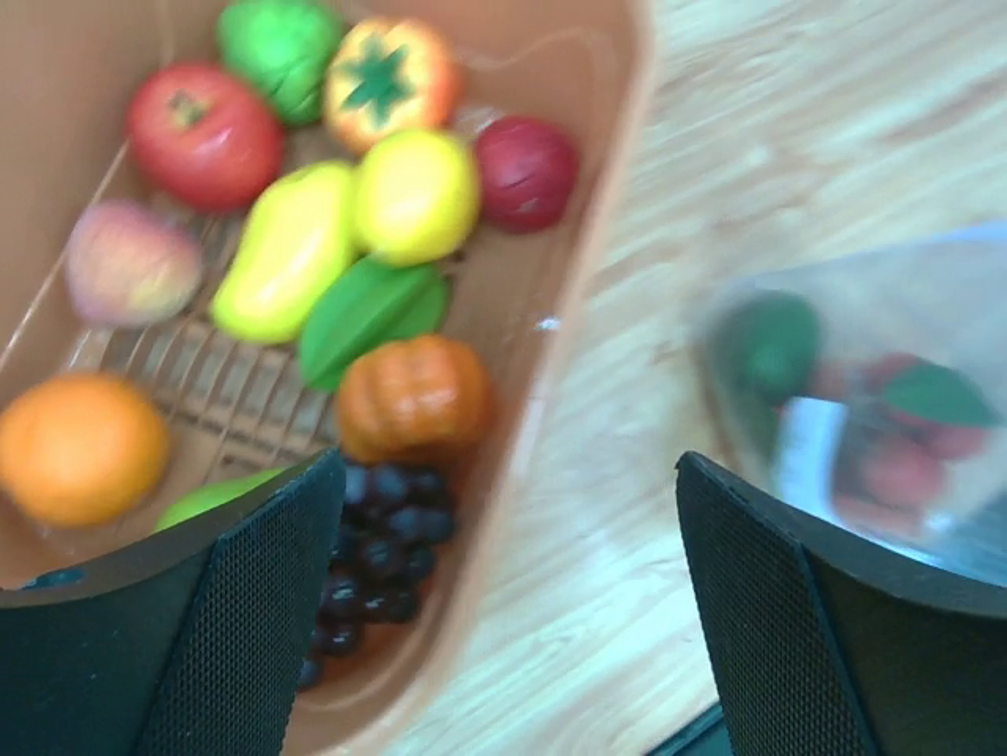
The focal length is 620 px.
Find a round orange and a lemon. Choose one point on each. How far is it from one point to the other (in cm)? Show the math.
Round orange: at (85, 441), depth ~ 28.2 cm
Lemon: at (417, 177), depth ~ 30.1 cm
Gap across the image ~ 19.9 cm
Depth gap = 30.1 - 28.2 = 1.9 cm
Straight-line distance = sqrt(gap across the image**2 + depth gap**2) = sqrt(19.9**2 + 1.9**2) = 20.0 cm
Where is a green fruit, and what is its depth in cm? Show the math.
Location: (277, 43)
Opposite edges: (217, 40), (325, 69)
Apparent span = sqrt((325 - 217)**2 + (69 - 40)**2) = 112 px
True span ~ 6.5 cm
Distance from the camera = focal length * true span / apparent span = 620 * 6.5 / 112 = 36.0 cm
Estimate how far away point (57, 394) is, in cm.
28.7
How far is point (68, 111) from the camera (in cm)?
30.0
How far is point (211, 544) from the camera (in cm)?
8.7
